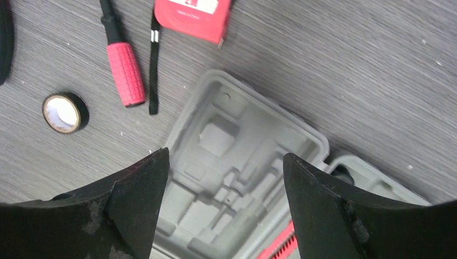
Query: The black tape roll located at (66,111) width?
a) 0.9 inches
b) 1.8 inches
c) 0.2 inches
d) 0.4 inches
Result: b) 1.8 inches
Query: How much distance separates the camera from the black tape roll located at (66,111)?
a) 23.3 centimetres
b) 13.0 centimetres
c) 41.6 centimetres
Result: a) 23.3 centimetres
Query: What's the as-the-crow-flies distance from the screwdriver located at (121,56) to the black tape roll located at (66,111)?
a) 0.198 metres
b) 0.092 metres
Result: b) 0.092 metres
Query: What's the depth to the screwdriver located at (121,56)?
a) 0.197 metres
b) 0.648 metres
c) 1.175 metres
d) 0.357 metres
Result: a) 0.197 metres
